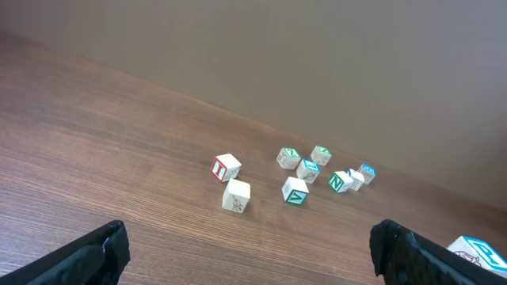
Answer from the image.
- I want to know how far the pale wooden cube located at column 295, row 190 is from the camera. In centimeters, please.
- Looks like 39.8 centimeters.
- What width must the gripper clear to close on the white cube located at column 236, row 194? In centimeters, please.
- It measures about 3.2 centimeters.
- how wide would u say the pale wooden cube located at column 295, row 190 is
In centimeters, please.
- 4.2 centimeters wide.
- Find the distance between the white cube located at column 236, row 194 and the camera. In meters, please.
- 0.335 meters, roughly.
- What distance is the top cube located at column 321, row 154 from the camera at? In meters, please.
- 0.554 meters.
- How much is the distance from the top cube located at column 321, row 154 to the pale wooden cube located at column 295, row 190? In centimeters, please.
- Around 18.2 centimeters, point to point.
